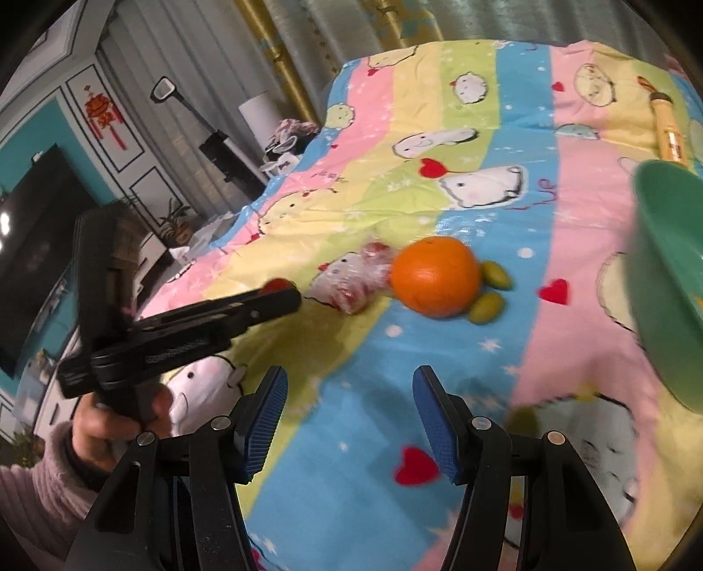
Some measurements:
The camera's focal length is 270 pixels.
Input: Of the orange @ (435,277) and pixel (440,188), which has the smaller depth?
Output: The orange @ (435,277).
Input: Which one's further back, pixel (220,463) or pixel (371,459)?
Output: Pixel (371,459).
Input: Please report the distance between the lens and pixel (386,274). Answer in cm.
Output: 21.3 centimeters.
